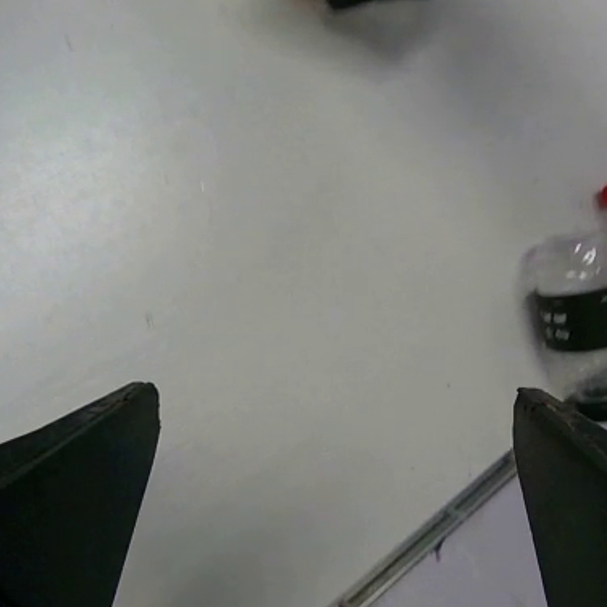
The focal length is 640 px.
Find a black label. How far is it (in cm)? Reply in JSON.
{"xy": [596, 320], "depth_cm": 42.1}
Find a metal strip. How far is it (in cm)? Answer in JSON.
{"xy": [426, 540], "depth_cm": 41.6}
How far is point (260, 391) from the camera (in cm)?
37.1
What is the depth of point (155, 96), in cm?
35.1
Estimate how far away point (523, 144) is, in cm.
47.5
